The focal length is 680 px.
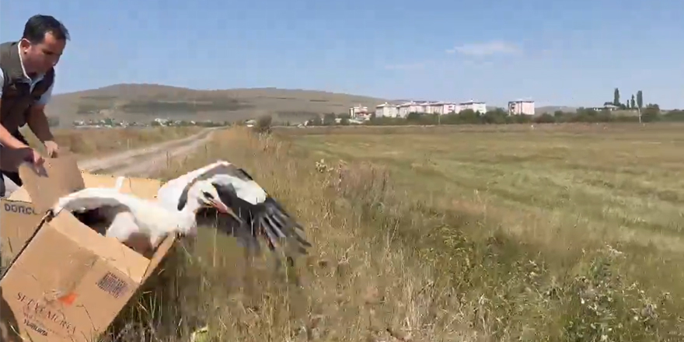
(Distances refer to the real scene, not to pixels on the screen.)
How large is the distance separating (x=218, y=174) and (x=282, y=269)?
3.28 feet

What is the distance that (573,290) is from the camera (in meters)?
5.02

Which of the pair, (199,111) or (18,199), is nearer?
(18,199)

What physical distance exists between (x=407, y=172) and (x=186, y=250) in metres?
21.4

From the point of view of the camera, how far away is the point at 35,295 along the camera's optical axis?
303 cm

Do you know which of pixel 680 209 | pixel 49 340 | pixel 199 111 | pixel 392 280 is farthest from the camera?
pixel 199 111

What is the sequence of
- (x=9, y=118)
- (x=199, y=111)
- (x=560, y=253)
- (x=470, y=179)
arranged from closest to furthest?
(x=9, y=118) < (x=560, y=253) < (x=470, y=179) < (x=199, y=111)

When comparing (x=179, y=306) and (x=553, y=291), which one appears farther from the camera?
(x=553, y=291)

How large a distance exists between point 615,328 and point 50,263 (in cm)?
377

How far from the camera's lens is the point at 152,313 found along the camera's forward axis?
358 cm

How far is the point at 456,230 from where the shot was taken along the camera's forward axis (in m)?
7.68

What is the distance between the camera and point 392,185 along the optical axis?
41.0 feet

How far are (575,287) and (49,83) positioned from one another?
3.85m

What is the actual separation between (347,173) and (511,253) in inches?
151

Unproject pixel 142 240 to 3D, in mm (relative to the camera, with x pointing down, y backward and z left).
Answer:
(341, -3311, 978)

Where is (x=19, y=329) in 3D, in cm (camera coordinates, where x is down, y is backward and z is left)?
(72, -306, 146)

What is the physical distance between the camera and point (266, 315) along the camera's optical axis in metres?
4.01

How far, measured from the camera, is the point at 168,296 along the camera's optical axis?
3812 millimetres

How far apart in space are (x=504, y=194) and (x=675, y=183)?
31.7 feet

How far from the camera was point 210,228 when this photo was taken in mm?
3885

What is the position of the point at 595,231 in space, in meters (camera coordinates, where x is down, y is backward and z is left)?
(1.04, -11.69, -4.38)

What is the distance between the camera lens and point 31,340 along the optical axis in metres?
3.08

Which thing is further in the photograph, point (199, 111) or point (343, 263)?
point (199, 111)
